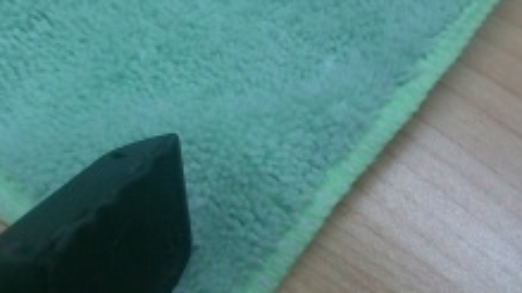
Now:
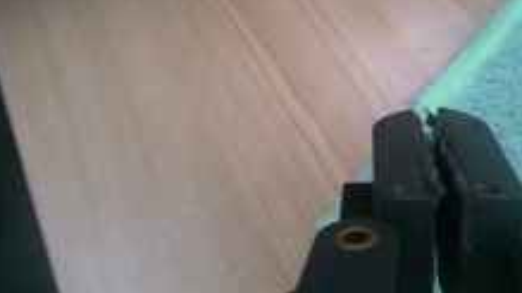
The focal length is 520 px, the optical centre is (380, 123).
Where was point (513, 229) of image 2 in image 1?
on the gripper
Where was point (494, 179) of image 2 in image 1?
on the gripper
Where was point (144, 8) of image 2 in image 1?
out of view
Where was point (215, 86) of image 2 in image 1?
out of view
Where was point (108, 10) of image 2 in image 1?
out of view
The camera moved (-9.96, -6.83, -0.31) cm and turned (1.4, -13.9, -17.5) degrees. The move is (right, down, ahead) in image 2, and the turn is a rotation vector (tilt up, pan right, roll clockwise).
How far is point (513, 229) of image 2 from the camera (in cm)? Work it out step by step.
Same point in image 1: it moves with the camera, so can't triangulate
Depth ≈ 7.5 cm
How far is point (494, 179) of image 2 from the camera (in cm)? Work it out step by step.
Same point in image 1: it moves with the camera, so can't triangulate
Depth ≈ 7.9 cm
